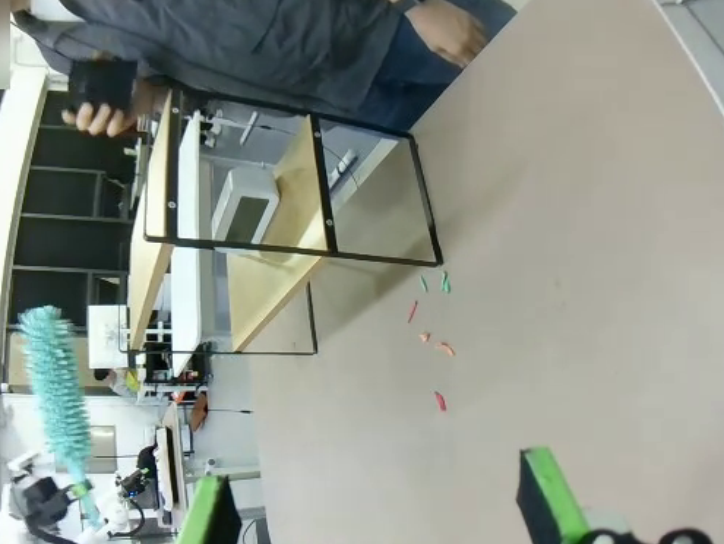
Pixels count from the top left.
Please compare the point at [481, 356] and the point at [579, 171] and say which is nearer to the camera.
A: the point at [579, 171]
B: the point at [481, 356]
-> A
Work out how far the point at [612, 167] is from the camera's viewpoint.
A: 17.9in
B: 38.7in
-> A
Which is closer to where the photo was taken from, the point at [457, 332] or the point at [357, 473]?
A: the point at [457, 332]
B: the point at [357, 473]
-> A
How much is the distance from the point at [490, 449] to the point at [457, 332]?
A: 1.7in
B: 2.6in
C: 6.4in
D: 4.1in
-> C
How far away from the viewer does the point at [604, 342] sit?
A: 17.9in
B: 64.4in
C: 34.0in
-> A
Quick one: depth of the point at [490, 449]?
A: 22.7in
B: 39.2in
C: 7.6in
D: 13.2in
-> A
